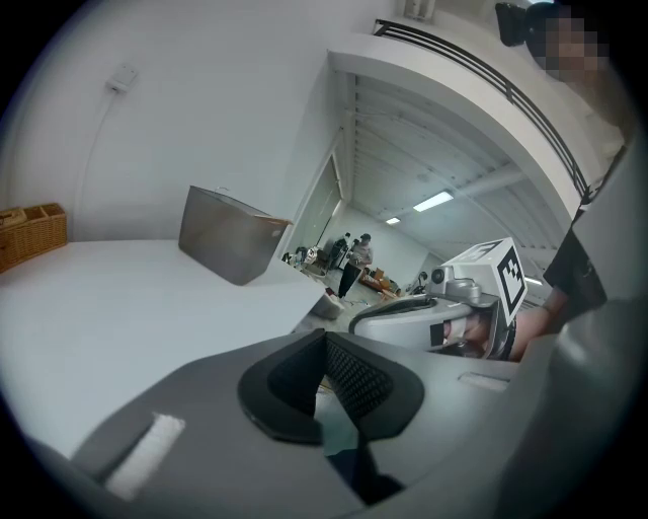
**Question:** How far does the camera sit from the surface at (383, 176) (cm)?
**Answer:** 298.8 centimeters or so.

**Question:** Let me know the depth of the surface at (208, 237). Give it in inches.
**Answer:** That's 16.9 inches.

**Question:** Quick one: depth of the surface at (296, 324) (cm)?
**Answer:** Maybe 43.8 centimeters.

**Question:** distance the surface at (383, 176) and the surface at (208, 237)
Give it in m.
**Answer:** 3.494 meters or so.

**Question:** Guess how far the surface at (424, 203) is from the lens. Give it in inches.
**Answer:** 95.4 inches, roughly.

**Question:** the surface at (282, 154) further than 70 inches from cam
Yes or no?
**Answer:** No.

